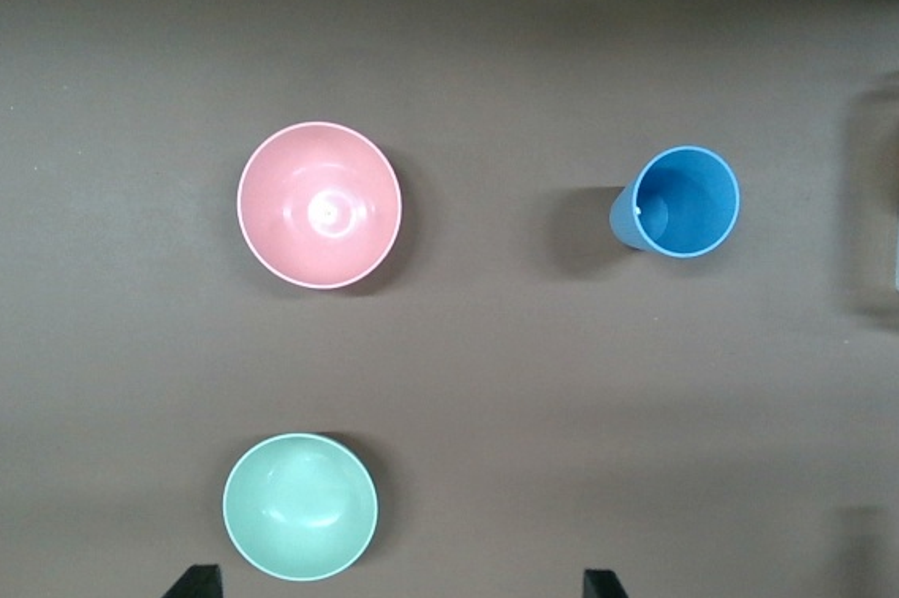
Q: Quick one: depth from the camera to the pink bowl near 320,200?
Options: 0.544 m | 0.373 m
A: 0.544 m
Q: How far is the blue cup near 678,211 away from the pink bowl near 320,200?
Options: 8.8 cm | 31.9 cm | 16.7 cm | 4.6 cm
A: 31.9 cm
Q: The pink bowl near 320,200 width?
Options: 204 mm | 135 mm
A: 135 mm
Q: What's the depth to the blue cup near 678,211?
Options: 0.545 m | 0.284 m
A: 0.545 m
